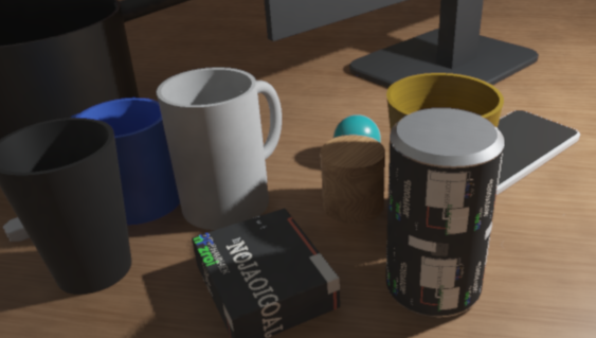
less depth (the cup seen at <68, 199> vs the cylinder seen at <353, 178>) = the cup
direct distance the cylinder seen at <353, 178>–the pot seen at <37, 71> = 303 mm
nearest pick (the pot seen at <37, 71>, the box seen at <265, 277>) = the box
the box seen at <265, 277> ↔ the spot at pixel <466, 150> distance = 152 mm
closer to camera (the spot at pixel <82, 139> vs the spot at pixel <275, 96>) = the spot at pixel <82, 139>
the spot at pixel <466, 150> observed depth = 293 mm
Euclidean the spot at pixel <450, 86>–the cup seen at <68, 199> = 275 mm
